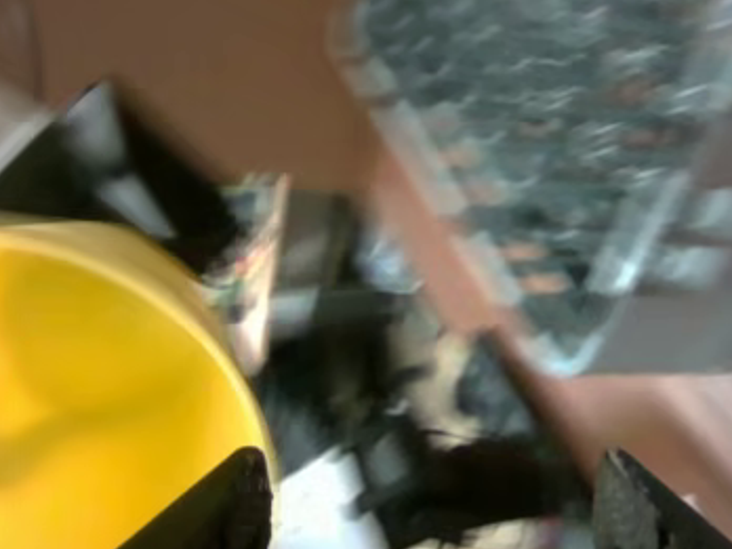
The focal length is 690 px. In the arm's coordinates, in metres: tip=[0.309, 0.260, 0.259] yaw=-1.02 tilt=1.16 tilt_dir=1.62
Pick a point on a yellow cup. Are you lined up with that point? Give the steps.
Yellow cup: pixel (9, 398)
Where the gripper would land if it went straight down: right of the picture
Error right in the picture ≈ -0.061 m
Error up in the picture ≈ 0.004 m
Picture right, in the arm's axes = (cos(yaw), sin(yaw)) = (cos(-1.02), sin(-1.02)) = (0.523, -0.852)
Picture up, in the arm's axes = (-sin(yaw), cos(yaw)) = (0.852, 0.523)
Move = error right * picture right + error up * picture up = -0.061 * (0.523, -0.852) + 0.004 * (0.852, 0.523) = (-0.028, 0.054) m
New position = tip + move = (0.309, 0.260) + (-0.028, 0.054) = (0.281, 0.314) m
Length of the move = sqrt((-0.028)^2 + 0.054^2) = 0.061 m
Lined up (within 0.02 m)? 0.061 >= 0.02, so no
